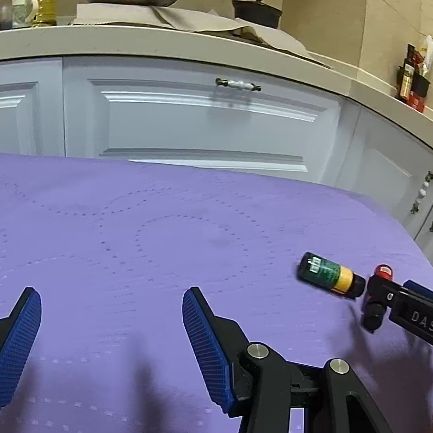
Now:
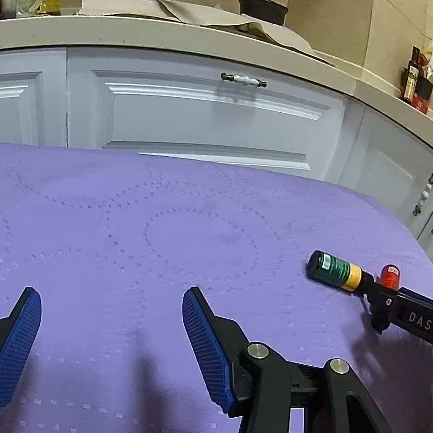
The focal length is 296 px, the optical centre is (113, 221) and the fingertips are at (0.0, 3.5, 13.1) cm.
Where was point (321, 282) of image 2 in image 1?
[311, 283]
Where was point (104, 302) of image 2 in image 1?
[97, 305]
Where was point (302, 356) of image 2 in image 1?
[297, 357]
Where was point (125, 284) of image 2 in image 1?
[117, 287]
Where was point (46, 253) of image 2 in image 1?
[41, 259]
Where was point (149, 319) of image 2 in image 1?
[139, 321]
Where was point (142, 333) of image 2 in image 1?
[133, 334]
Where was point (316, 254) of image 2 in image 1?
[307, 256]
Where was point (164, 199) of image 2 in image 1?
[156, 205]
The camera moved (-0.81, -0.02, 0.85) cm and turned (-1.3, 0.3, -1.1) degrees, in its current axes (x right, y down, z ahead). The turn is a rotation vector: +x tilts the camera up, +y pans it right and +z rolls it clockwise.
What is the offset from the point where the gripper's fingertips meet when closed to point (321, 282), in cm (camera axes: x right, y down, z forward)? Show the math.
Match in image 1: (311, 283)
Lens distortion: too large to triangulate
Depth ≈ 20.9 cm
Right of the camera ≈ 18.3 cm
Down from the camera ≈ 5.4 cm
Offset = (right, down, depth) − fingertips = (18.3, 5.4, 20.9) − (0.0, 3.5, 13.1) = (18.3, 1.9, 7.8) cm
If I closed now, would that point be between the fingertips? no
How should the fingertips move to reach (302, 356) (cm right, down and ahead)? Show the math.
Match in image 1: (297, 357)
Lens distortion: too large to triangulate
Depth ≈ 15.5 cm
Right of the camera ≈ 12.9 cm
Down from the camera ≈ 9.2 cm
Offset = (right, down, depth) − fingertips = (12.9, 9.2, 15.5) − (0.0, 3.5, 13.1) = (12.9, 5.7, 2.4) cm
If I closed now, would that point be between the fingertips? no
